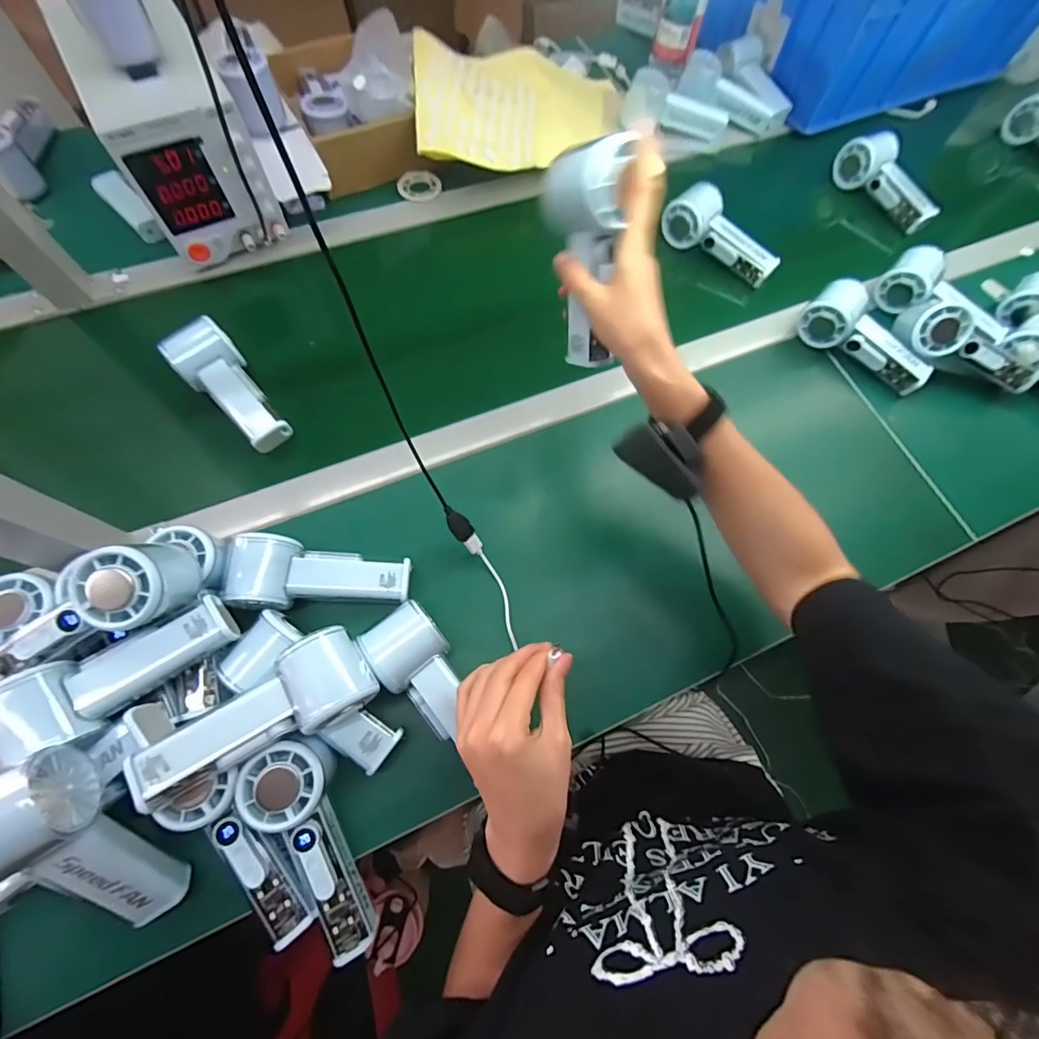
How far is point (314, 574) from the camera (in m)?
0.386
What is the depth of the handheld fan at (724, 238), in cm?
60.0
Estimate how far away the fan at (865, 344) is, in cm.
53.9
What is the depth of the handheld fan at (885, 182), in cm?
65.5
